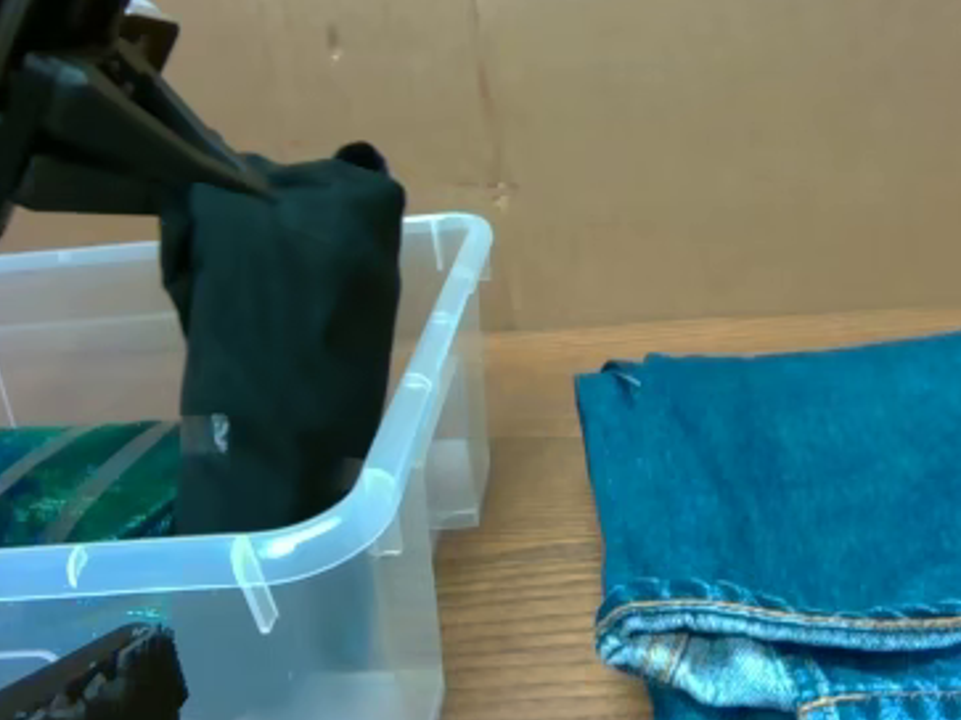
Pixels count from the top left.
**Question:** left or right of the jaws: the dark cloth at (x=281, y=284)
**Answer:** Left, judging by the image.

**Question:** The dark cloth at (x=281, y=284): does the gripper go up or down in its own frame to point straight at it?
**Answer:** Shift down.

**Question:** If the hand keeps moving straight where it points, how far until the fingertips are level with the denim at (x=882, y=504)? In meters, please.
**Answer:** 0.211m ahead.

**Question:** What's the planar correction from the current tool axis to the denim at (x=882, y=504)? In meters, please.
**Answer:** Shift 0.118m right and 0.120m down.

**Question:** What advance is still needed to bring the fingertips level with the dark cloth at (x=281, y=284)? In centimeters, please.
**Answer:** I'd say 21.4cm.

